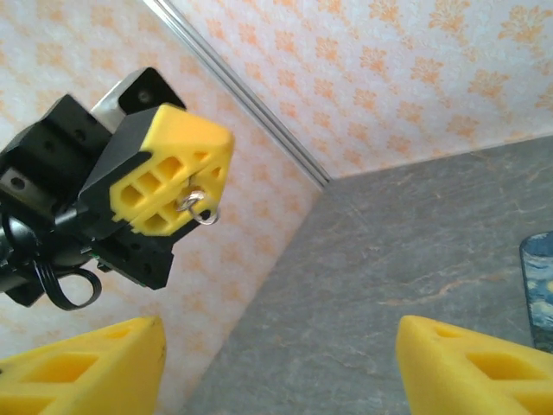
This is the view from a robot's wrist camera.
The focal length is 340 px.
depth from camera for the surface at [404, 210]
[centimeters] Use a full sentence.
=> In this image, the depth of the surface at [404, 210] is roughly 61.5cm.
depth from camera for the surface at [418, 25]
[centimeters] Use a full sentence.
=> In this image, the depth of the surface at [418, 25] is roughly 50.9cm.
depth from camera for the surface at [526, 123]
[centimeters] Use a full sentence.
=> In this image, the depth of the surface at [526, 123] is roughly 52.5cm.
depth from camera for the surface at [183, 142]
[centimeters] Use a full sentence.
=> In this image, the depth of the surface at [183, 142] is roughly 14.9cm.
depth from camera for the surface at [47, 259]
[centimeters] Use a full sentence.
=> In this image, the depth of the surface at [47, 259] is roughly 18.8cm.
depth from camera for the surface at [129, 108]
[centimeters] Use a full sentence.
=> In this image, the depth of the surface at [129, 108] is roughly 21.8cm.
